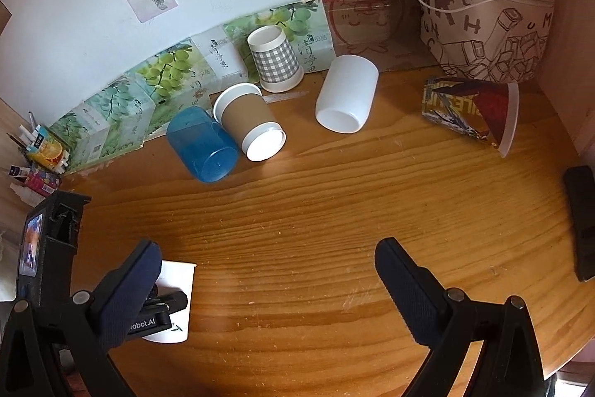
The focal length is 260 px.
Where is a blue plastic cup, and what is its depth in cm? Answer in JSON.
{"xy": [199, 140], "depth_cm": 30.6}
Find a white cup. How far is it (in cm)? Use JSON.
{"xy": [344, 101], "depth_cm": 26.7}
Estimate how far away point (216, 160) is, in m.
0.30
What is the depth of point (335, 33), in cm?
36.4
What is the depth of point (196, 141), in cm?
30.8
